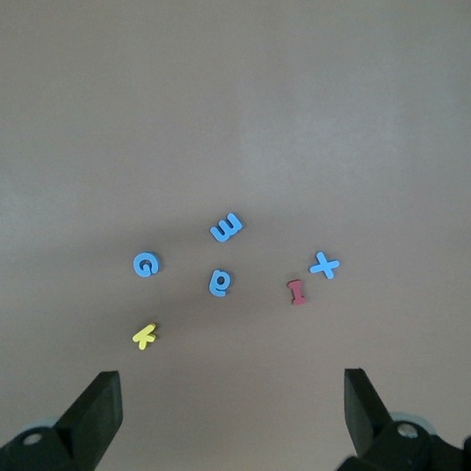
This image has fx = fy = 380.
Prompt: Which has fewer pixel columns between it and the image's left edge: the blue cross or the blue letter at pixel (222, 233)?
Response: the blue letter

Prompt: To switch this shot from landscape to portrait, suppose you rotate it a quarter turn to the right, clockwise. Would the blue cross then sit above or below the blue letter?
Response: below

